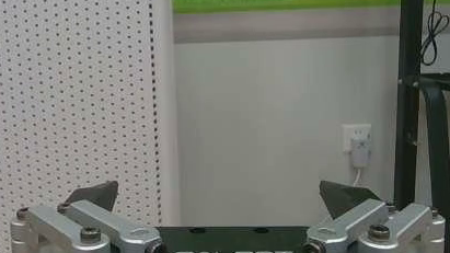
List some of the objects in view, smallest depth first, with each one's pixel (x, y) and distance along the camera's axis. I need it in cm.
- white power plug: [360, 148], 125.3 cm
- white wall socket: [350, 131], 127.4 cm

